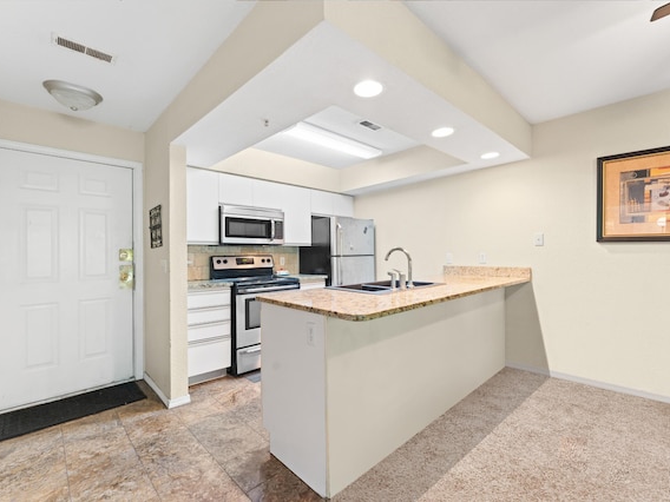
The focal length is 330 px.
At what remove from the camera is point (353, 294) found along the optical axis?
2188 millimetres

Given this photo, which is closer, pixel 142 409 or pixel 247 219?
pixel 142 409

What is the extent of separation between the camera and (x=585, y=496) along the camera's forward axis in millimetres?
1555

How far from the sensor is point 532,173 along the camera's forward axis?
3.13 meters

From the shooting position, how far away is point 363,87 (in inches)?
73.3

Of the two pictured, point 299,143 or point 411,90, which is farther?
point 299,143

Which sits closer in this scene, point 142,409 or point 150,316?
point 142,409

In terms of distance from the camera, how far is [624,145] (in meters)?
2.59

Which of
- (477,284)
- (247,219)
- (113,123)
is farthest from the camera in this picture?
(247,219)

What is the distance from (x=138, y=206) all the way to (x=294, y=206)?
1674 mm

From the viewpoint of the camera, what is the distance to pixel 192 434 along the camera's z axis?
227cm

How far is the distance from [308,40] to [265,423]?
80.4 inches

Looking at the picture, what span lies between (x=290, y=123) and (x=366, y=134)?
49.1 inches

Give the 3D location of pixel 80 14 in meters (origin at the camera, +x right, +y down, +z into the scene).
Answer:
(-1.29, -1.20, 1.76)

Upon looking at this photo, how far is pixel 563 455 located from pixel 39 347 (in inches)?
152

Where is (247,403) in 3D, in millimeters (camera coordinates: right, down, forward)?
(-690, 1211, 2693)

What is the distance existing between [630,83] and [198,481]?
3764 millimetres

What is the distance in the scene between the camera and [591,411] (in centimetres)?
236

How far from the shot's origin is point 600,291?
273cm

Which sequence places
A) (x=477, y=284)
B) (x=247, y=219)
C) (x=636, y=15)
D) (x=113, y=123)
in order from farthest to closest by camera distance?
(x=247, y=219) → (x=113, y=123) → (x=477, y=284) → (x=636, y=15)

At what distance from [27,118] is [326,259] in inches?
117

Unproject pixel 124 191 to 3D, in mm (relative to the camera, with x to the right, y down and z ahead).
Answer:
(-1960, -558, 3231)

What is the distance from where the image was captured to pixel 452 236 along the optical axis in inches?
148
